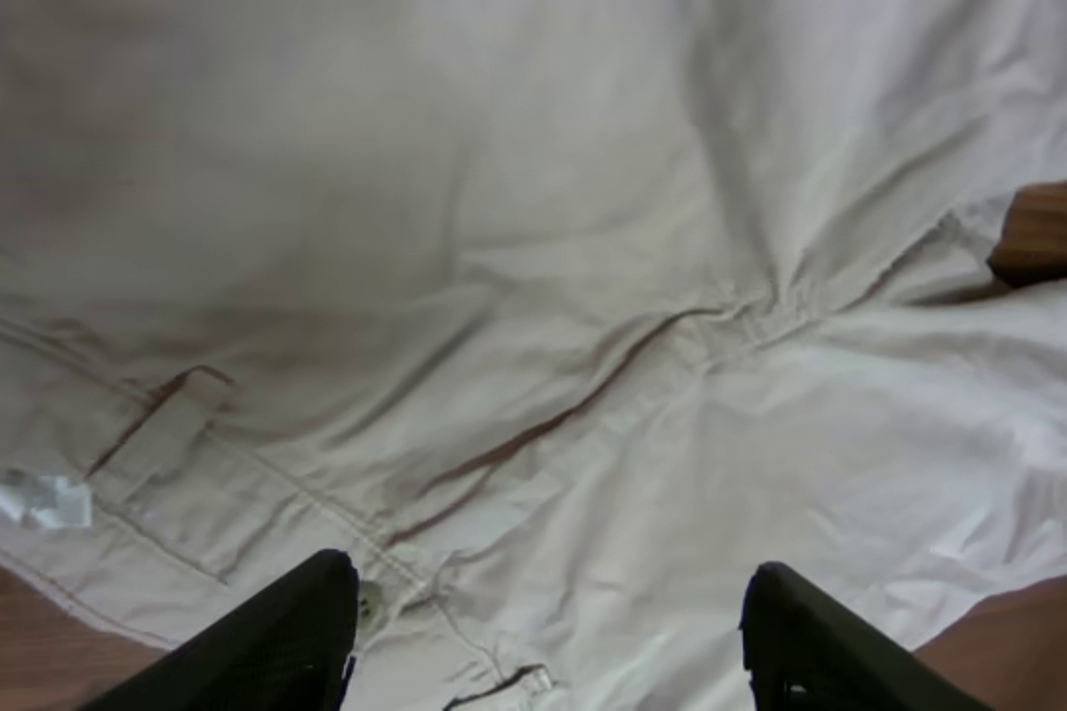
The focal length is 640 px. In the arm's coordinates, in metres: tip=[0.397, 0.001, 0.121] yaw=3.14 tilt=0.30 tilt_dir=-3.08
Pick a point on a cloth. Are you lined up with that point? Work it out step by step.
Cloth: at (560, 243)
Spot straight below the gripper: (434, 298)
Gap right in the picture: about 0.042 m
Gap up in the picture: about 0.015 m
Picture right, in the arm's axes = (cos(yaw), sin(yaw)) = (cos(3.14), sin(3.14)) = (-1.000, 0.002)
Picture up, in the arm's axes = (-sin(yaw), cos(yaw)) = (-0.002, -1.000)
Move = gap right * picture right + gap up * picture up = 0.042 * (-1.000, 0.002) + 0.015 * (-0.002, -1.000) = (-0.042, -0.015) m
Target = tip + move = (0.397, 0.001) + (-0.042, -0.015) = (0.355, -0.014) m
Distance to move = sqrt((-0.042)^2 + (-0.015)^2) = 0.045 m
Lined up (within 0.02 m)? 0.045 >= 0.02, so no
